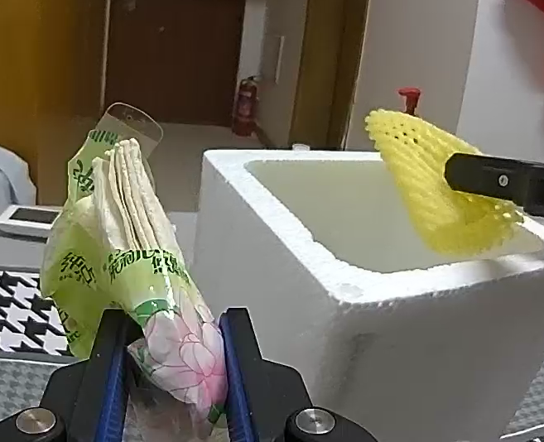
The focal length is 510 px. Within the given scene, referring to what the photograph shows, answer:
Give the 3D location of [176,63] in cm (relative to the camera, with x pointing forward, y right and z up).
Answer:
(381.7, -72.4, 123.6)

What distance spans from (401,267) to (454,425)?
0.481 feet

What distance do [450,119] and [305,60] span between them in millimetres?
1523

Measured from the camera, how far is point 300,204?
13.50 inches

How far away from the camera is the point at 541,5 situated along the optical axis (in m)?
1.390

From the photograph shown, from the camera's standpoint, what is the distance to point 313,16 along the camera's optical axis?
2.817m

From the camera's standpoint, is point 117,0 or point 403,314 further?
point 117,0

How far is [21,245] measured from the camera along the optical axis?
477 mm

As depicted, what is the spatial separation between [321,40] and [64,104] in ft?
5.328

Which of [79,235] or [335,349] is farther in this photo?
[335,349]

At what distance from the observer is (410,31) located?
1810 millimetres

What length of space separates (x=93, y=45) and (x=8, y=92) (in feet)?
5.592

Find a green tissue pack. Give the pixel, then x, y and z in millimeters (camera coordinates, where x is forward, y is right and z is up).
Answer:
(125, 244), at (110, -32, -5)

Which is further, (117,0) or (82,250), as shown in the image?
(117,0)

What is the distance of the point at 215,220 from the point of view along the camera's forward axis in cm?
30.4

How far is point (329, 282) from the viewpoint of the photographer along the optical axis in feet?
0.617

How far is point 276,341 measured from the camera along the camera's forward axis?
22.4 cm

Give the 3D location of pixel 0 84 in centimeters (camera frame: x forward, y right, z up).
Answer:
(126.9, -76.5, 38.9)
